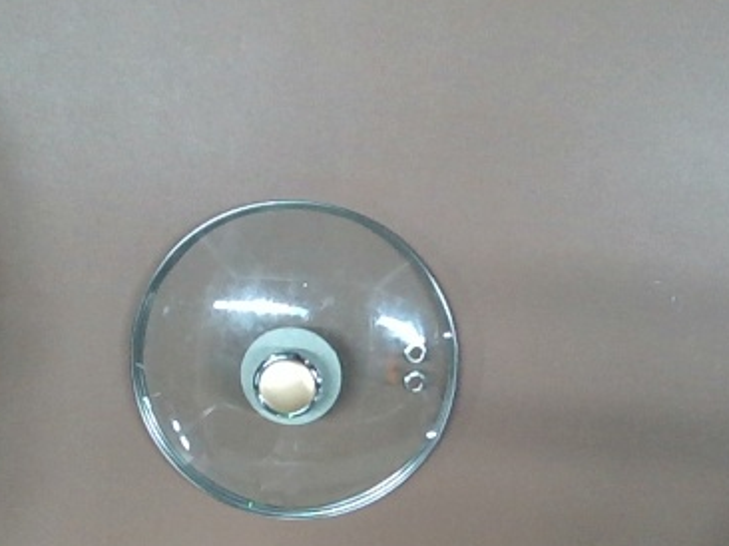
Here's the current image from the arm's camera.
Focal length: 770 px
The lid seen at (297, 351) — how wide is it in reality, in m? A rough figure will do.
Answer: ~0.24 metres
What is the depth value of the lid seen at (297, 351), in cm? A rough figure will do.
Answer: ~52 centimetres
